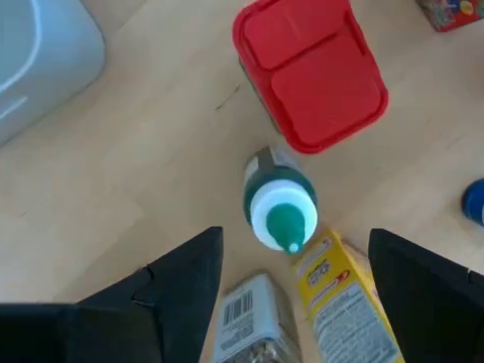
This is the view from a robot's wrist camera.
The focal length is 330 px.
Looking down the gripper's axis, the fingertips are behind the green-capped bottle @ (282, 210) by 0.02 m.
